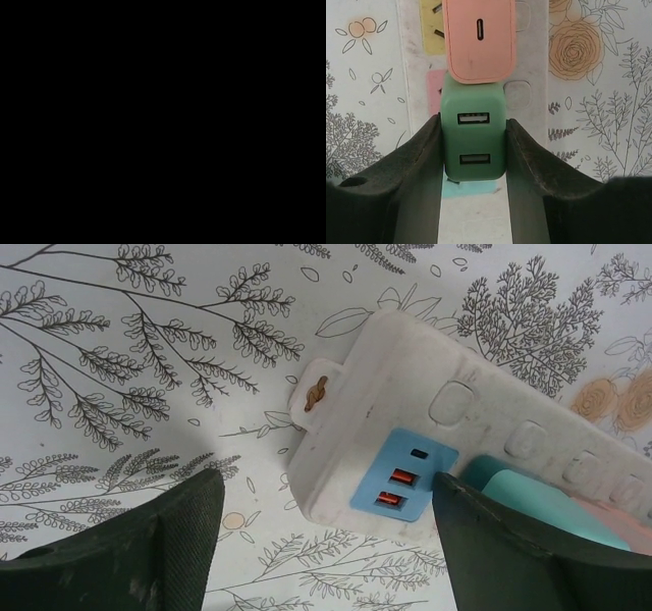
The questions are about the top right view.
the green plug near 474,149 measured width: 25mm.
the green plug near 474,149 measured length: 40mm.
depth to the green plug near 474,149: 127mm.
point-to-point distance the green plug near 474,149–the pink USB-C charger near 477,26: 48mm.
